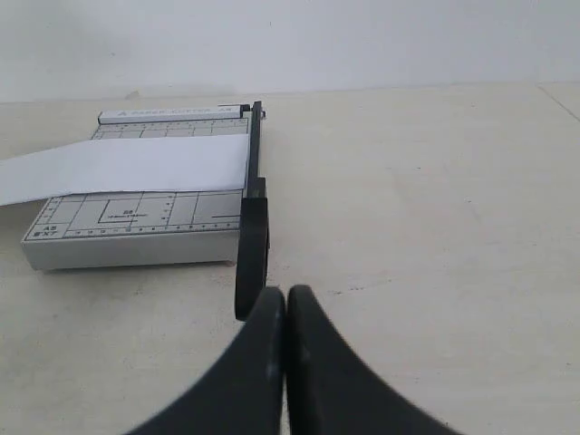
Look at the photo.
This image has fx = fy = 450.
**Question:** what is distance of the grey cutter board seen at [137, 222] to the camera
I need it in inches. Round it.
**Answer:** 15 inches.

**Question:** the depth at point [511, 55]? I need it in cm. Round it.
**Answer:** I'd estimate 63 centimeters.

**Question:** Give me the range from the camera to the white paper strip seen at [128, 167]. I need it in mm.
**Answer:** Maybe 442 millimeters.

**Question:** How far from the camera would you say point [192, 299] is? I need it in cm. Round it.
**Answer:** 35 centimeters, roughly.

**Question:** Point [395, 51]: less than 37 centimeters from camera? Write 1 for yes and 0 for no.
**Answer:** 0

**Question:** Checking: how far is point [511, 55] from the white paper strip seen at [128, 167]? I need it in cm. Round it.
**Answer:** Around 54 centimeters, point to point.

